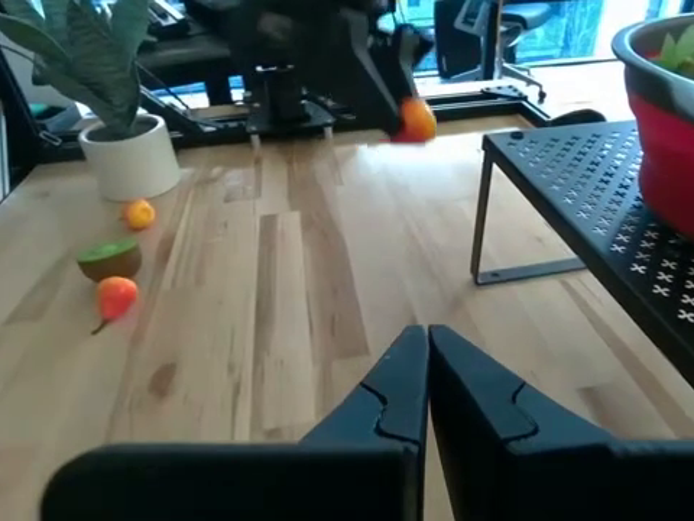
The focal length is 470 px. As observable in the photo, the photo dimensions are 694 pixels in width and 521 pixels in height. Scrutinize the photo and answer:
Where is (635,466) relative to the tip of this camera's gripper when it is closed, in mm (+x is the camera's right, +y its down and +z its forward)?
(1, -3, -75)

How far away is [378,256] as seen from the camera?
17.97 inches

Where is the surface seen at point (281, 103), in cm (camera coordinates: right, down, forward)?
(-9.6, -23.3, 70.7)

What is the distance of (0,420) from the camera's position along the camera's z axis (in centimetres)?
34.1

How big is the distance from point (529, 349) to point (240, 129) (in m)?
0.541

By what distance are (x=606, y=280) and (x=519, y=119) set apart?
577mm

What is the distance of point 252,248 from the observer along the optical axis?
486 mm

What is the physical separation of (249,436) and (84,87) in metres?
0.420

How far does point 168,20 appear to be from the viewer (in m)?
1.031

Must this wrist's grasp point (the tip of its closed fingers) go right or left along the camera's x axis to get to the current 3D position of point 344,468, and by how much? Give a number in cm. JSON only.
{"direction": "left", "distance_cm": 2.1}

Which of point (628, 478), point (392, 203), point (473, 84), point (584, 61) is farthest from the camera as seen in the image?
point (584, 61)

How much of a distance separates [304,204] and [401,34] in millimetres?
250

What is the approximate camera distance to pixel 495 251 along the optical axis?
446 mm

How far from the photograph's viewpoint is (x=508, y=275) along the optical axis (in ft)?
1.352

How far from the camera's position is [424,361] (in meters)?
0.083

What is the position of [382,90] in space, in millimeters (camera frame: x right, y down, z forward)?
(23, -109, 298)

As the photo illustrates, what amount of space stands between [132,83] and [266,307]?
31.9cm

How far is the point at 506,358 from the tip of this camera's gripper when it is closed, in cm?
25.7

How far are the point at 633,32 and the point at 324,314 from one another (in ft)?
0.941

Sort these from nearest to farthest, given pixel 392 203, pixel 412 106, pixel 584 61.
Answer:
pixel 412 106 → pixel 392 203 → pixel 584 61

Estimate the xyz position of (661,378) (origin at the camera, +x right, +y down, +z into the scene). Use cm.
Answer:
(22.1, 8.3, 30.9)

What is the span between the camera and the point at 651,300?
7.24 inches

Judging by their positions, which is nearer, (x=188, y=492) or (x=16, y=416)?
(x=188, y=492)

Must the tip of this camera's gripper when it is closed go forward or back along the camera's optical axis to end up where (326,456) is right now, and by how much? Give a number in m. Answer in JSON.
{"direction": "back", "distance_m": 0.073}

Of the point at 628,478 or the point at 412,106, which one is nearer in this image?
the point at 628,478

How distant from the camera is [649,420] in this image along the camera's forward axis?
11.21 inches

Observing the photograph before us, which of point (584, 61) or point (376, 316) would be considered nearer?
point (376, 316)
